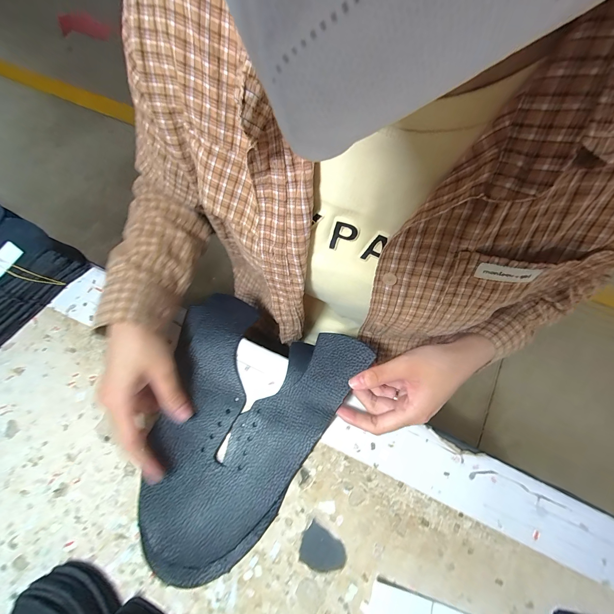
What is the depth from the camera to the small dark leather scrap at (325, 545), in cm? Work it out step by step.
Edge pixels: (302, 533), (342, 568)
Real size across the line of sight ≈ 4.9 cm
Apparent size = √((342 − 302)² + (568 − 533)²) = 53 px
Focal length ≈ 290 px
Distance from the camera = focal length × real size ÷ apparent size = 290 × 4.9 ÷ 53 = 26.8 cm
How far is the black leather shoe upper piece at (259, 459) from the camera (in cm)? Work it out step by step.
Edge pixels: (259, 311), (166, 584)
Real size across the line of sight ≈ 29.1 cm
Apparent size = √((259 − 166)² + (584 − 311)²) = 288 px
Distance from the camera = focal length × real size ÷ apparent size = 290 × 29.1 ÷ 288 = 29.3 cm
